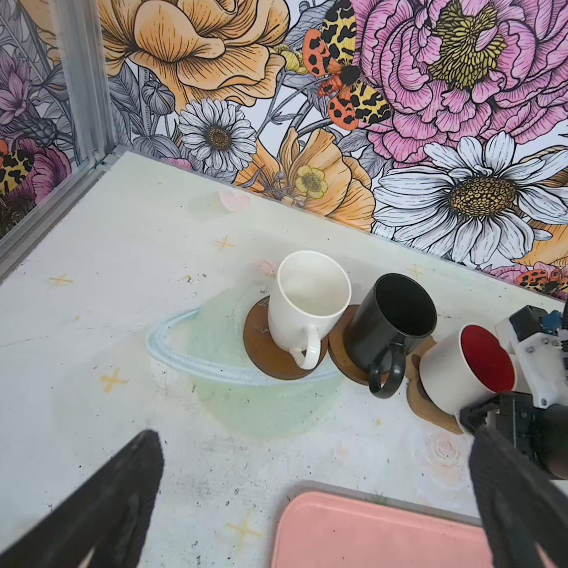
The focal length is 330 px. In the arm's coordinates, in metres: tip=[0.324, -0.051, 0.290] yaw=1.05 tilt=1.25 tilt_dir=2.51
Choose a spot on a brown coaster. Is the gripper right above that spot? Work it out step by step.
Brown coaster: pixel (256, 334)
Going straight down, the gripper lands at: (215, 555)
Error right in the image ~ 0.010 m
Error up in the image ~ 0.195 m
Image right, in the arm's axes = (cos(yaw), sin(yaw)) = (cos(1.05), sin(1.05)) = (0.498, 0.867)
Image up, in the arm's axes = (-sin(yaw), cos(yaw)) = (-0.867, 0.498)
Move = error right * image right + error up * image up = 0.010 * (0.498, 0.867) + 0.195 * (-0.867, 0.498) = (-0.164, 0.106) m
Goal = tip + move = (0.324, -0.051) + (-0.164, 0.106) = (0.160, 0.055) m
Length of the move = sqrt((-0.164)**2 + 0.106**2) = 0.195 m
Lined up (within 0.02 m)? 0.195 >= 0.02, so no
